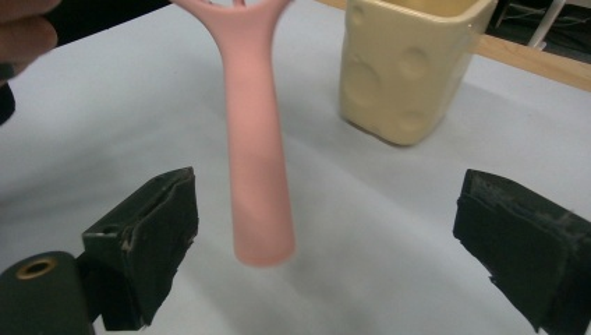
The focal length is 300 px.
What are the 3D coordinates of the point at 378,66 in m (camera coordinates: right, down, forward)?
(0.058, -0.070, 0.211)

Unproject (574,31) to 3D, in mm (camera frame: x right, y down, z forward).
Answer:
(1405, -681, 1517)

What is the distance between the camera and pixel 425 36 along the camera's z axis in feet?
0.586

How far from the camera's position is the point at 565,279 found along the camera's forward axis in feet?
0.198

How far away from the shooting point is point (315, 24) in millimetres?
404

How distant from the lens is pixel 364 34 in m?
0.204

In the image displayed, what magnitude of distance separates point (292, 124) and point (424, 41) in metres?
0.133

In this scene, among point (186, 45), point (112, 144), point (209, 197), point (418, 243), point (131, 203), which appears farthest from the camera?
point (186, 45)

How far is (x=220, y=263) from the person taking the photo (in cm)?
19.9

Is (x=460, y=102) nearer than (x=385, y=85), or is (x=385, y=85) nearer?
(x=385, y=85)

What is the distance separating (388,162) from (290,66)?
16.7 cm

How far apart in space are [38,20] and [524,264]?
19.1cm

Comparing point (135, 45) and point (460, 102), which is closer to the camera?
point (460, 102)

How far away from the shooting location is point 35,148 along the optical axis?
0.905 feet

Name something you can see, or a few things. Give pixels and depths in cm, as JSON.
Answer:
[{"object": "yellow cup", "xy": [410, 63], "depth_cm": 19.4}]

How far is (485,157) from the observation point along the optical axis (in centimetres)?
24.6

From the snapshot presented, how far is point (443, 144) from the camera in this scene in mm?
257

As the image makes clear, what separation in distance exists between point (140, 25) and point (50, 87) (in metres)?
0.151
